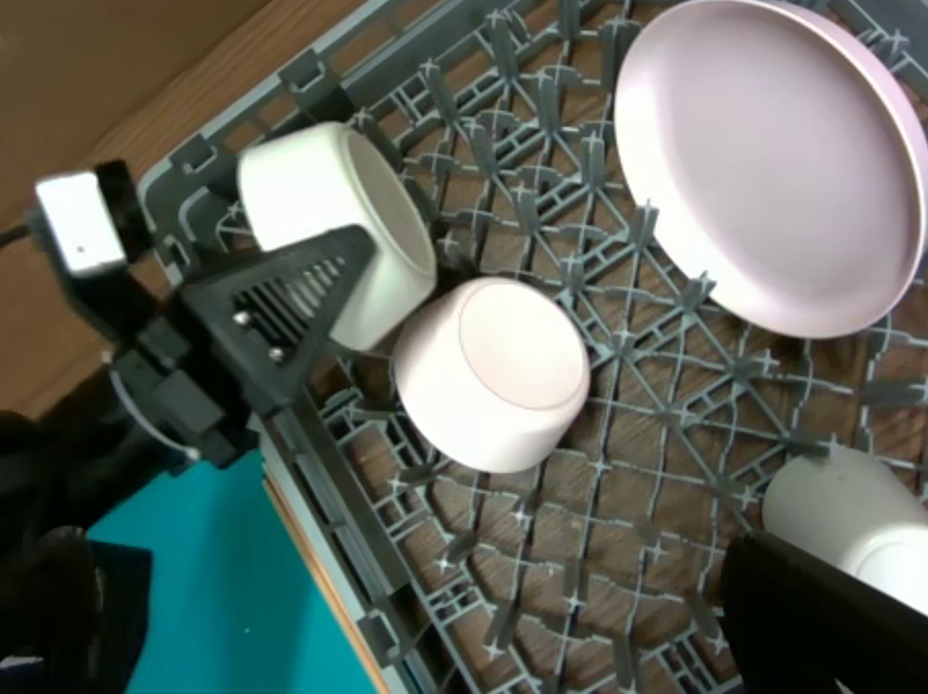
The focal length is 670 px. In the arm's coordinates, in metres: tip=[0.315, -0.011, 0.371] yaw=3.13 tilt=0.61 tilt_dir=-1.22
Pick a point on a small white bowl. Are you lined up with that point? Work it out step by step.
Small white bowl: at (490, 359)
Where the gripper would land if lowered vertically: (535, 454)
Error right in the image ≈ -0.023 m
Error up in the image ≈ 0.053 m
Image right, in the arm's axes = (cos(yaw), sin(yaw)) = (cos(3.13), sin(3.13)) = (-1.000, 0.012)
Image up, in the arm's axes = (-sin(yaw), cos(yaw)) = (-0.012, -1.000)
Move = error right × image right + error up × image up = -0.023 × (-1.000, 0.012) + 0.053 × (-0.012, -1.000) = (0.022, -0.053) m
Target = tip + move = (0.315, -0.011) + (0.022, -0.053) = (0.337, -0.064) m
Length of the move = √(0.022² + (-0.053)²) = 0.057 m
Lined up (within 0.02 m)? 0.057 ≥ 0.02, so no
